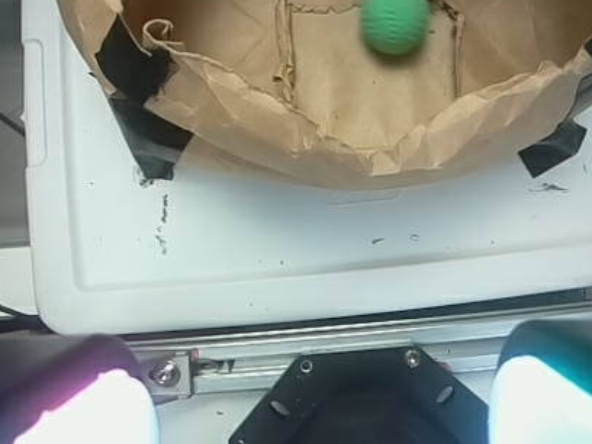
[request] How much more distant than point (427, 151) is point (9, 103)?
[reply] Point (9, 103) is farther from the camera than point (427, 151) by 134 mm.
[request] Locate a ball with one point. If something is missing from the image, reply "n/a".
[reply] (393, 19)
